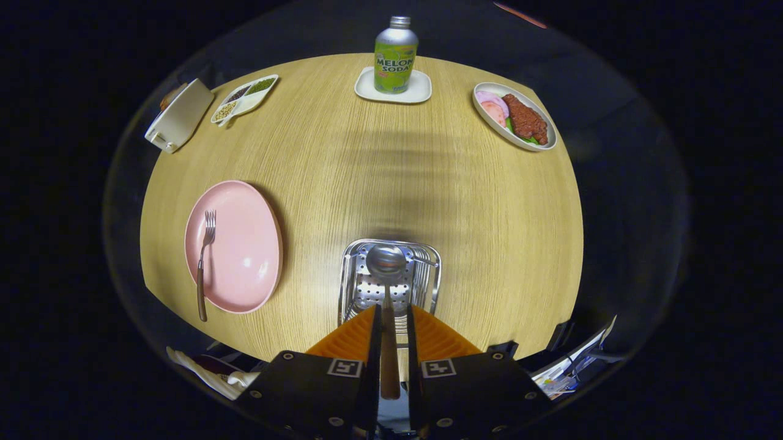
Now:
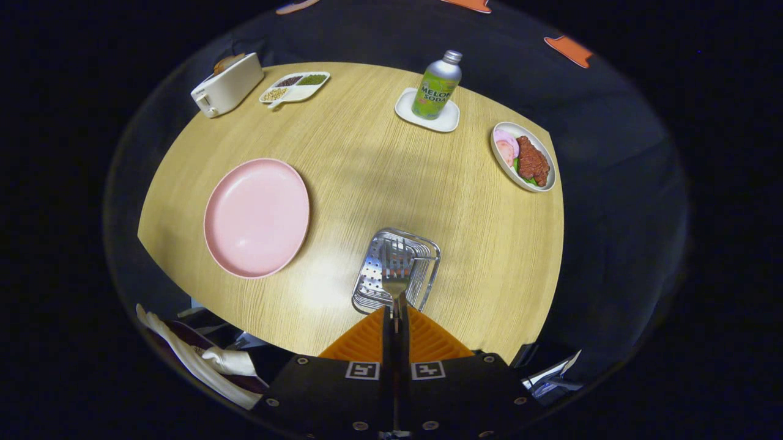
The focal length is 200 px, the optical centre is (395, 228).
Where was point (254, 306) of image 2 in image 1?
[260, 336]
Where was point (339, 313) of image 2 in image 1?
hidden
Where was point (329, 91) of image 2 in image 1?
[280, 93]
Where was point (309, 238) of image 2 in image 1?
[288, 258]
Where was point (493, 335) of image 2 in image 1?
[524, 323]
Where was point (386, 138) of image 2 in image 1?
[352, 124]
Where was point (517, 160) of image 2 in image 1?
[509, 120]
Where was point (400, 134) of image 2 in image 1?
[367, 116]
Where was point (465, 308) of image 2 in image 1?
[488, 302]
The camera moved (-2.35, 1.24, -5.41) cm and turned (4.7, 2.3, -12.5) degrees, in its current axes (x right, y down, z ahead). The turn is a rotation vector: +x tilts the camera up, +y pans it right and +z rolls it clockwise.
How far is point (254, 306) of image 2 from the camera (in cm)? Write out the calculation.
Match in image 1: (260, 336)
Lens distortion: too large to triangulate
Estimated depth ≈ 23.2 cm
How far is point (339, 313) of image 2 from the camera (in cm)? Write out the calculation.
Match in image 1: hidden, so can't triangulate
Estimated depth ≈ 25.5 cm
